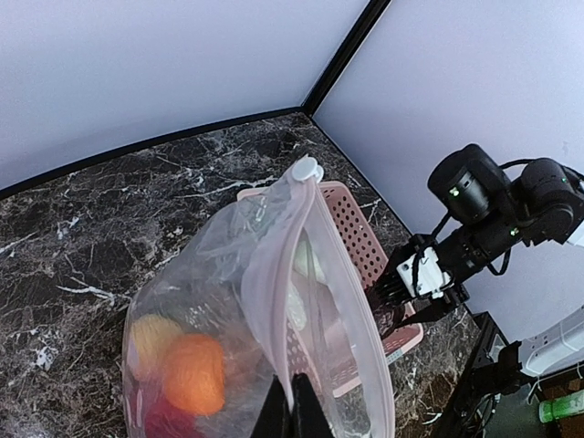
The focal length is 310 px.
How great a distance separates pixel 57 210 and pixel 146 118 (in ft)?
0.72

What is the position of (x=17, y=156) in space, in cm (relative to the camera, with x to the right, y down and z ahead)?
(-39.6, -9.5, 34.1)

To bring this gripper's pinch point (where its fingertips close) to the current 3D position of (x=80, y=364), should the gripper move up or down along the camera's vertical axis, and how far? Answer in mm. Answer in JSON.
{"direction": "down", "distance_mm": 116}

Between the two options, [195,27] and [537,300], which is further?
[537,300]

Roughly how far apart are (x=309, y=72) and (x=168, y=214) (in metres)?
0.49

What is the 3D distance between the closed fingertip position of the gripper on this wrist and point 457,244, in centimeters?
29.5

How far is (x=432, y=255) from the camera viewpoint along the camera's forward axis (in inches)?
12.94

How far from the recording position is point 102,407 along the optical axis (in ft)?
0.90

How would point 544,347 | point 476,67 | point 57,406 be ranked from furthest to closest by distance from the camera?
point 476,67, point 544,347, point 57,406

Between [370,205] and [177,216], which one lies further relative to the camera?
[370,205]

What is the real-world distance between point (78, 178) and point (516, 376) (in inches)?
31.94

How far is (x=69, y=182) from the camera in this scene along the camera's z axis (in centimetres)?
40.1

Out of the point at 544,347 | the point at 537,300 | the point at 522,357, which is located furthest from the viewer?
the point at 537,300

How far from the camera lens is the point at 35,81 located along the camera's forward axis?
0.28 metres

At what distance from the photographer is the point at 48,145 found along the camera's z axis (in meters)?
0.38

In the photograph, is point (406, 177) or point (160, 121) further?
point (406, 177)

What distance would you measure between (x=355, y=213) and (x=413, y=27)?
17.70 inches

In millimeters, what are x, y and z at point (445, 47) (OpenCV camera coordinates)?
(344, -367, 535)

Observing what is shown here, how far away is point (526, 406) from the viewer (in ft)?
1.78

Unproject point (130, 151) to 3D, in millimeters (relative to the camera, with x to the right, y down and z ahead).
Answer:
(-261, -118, 483)

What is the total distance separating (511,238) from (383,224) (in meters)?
0.39

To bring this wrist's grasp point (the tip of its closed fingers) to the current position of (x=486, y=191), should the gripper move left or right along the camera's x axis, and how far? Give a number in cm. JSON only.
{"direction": "right", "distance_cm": 20.1}

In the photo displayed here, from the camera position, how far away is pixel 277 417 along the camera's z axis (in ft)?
0.22

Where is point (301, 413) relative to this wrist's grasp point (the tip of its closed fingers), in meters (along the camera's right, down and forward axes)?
(0.002, -0.006, -0.025)

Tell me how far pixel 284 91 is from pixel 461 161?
1.732ft

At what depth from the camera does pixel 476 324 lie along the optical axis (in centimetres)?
65.1

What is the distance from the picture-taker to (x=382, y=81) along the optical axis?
2.194ft
